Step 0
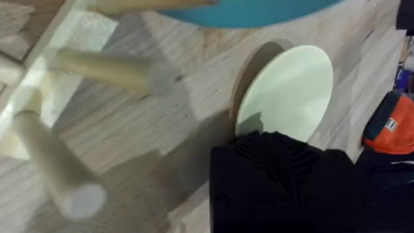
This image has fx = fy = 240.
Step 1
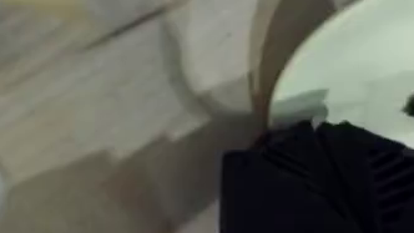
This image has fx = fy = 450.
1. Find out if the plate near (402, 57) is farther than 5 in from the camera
yes
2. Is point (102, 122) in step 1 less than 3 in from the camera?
no
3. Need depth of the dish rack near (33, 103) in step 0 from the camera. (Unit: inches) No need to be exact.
3 in
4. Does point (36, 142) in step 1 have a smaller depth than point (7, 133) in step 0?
no
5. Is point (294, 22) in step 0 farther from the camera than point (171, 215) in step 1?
yes
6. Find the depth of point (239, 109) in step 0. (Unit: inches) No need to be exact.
7 in
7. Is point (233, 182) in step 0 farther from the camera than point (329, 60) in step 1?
no
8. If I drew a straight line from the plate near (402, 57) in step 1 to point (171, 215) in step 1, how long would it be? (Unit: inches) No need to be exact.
5 in
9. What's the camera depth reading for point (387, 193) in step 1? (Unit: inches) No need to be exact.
6 in
